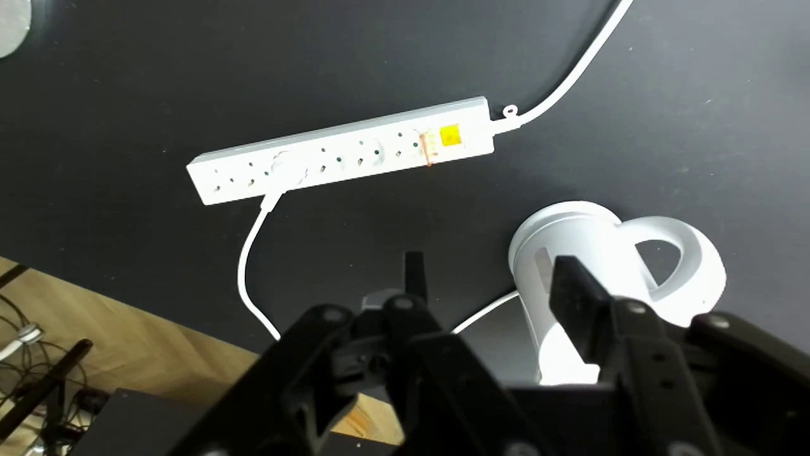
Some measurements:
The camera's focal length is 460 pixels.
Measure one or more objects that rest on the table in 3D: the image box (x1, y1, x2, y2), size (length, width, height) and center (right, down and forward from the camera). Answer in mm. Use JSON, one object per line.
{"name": "white power strip", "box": [187, 97, 494, 205], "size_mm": [320, 59, 39], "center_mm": [-71, -83, 496]}

